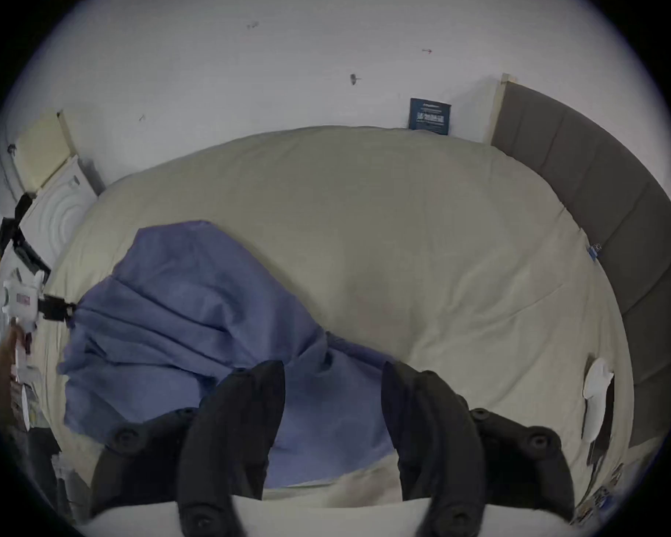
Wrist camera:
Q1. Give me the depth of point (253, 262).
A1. 25.6 centimeters

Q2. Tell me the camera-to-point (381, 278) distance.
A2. 24.9 centimeters

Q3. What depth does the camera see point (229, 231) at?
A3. 31.4 centimeters

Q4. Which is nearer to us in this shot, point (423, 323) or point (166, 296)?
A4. point (423, 323)

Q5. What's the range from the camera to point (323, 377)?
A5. 18.5 centimeters

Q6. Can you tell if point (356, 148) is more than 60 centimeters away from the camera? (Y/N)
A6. N

